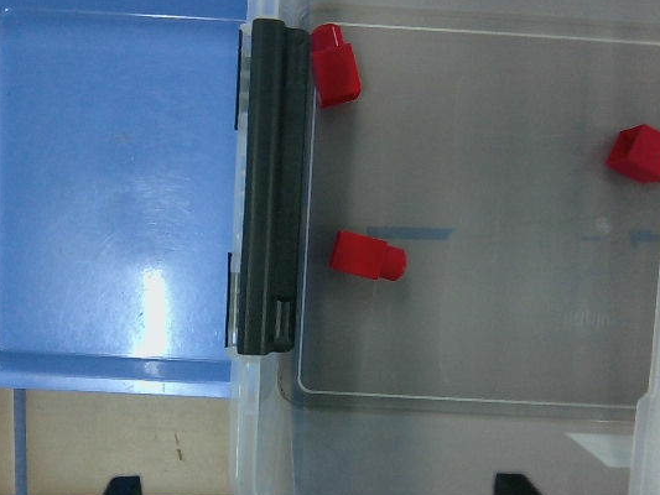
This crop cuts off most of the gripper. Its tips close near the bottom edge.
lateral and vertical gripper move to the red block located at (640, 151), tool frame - Right 28 cm / up 12 cm.
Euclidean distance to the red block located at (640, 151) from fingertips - 43 cm.
